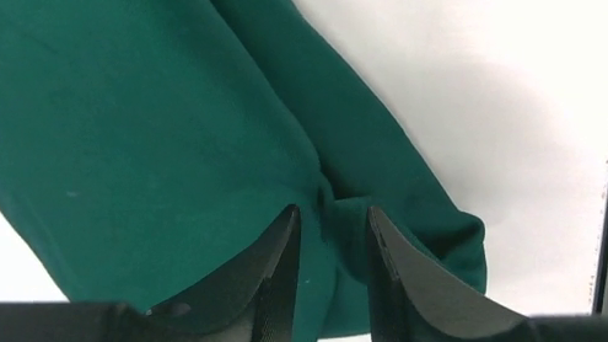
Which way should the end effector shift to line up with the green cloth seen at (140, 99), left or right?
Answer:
left
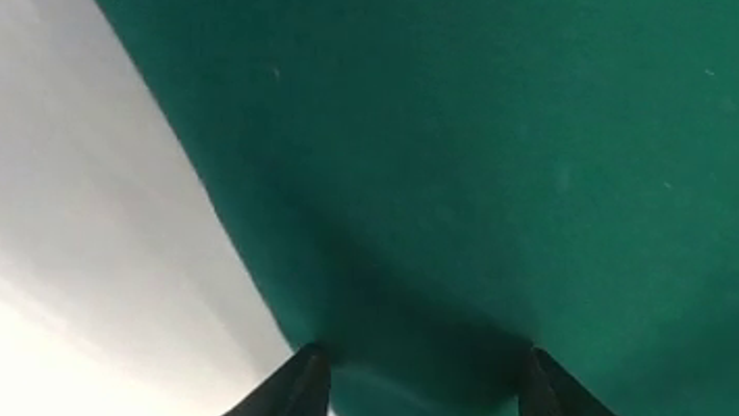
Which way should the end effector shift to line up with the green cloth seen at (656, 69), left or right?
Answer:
right
